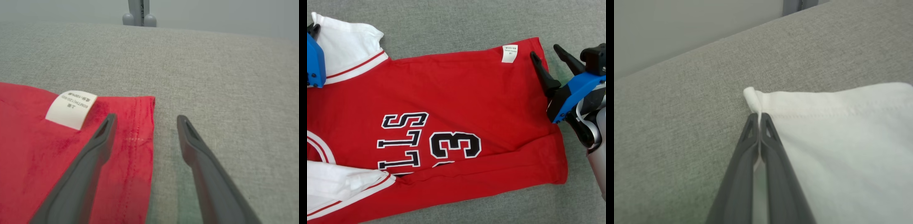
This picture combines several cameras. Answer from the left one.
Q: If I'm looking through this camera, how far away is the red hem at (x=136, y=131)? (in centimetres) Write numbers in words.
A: Twelve centimetres
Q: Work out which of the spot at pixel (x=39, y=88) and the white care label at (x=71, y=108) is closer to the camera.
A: The white care label at (x=71, y=108)
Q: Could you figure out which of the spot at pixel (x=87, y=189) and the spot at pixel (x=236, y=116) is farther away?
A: The spot at pixel (x=236, y=116)
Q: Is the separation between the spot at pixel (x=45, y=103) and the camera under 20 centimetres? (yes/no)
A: Yes
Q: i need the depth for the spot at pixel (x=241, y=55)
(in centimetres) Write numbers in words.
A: Eighteen centimetres
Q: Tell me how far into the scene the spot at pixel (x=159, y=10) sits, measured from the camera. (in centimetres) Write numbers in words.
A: Forty-three centimetres
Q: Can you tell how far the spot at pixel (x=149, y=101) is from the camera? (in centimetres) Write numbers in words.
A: Thirteen centimetres
